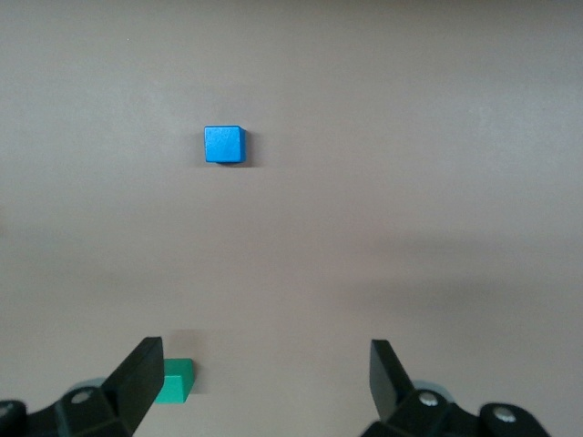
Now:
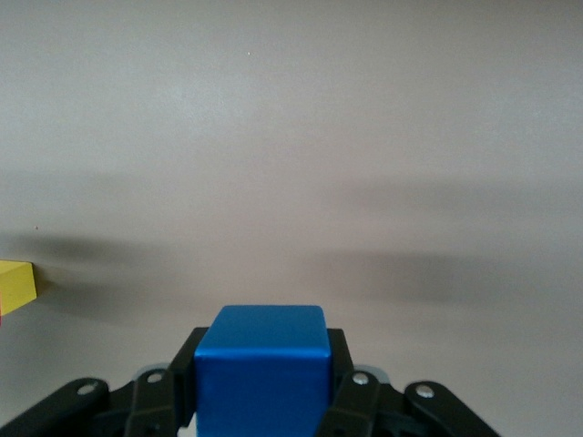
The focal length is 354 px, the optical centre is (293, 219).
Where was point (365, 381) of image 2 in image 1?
on the gripper
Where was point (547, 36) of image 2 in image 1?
[319, 34]
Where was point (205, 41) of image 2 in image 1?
[96, 33]
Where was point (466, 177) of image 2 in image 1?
[279, 126]
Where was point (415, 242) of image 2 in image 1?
[250, 174]
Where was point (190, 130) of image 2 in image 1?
[87, 96]
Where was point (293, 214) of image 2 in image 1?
[164, 156]
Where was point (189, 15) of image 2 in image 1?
[83, 15]
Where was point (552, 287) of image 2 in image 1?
[346, 203]
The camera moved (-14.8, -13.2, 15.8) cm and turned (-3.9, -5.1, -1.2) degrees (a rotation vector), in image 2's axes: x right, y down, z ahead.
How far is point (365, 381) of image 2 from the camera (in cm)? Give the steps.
Match in image 1: it moves with the camera, so can't triangulate
Estimated depth: about 11.3 cm
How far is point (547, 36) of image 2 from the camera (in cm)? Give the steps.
Match in image 1: (319, 34)
Lens distortion: small
Corrected for the turn = (319, 34) rotated by (3.9, 5.1, 1.2) degrees = (357, 1)
Parallax in x = 357 - 547 = -190 px
Pixels from centre = 357 - 293 = 64 px
Depth = (focal length * move right - pixels from centre * move ahead) / parallax = (354 * (-14.8) - 64 * 15.8) / (-190) = (-5239.2 - 1011.2) / (-190) = -6250.4 / (-190) = 32.9 cm
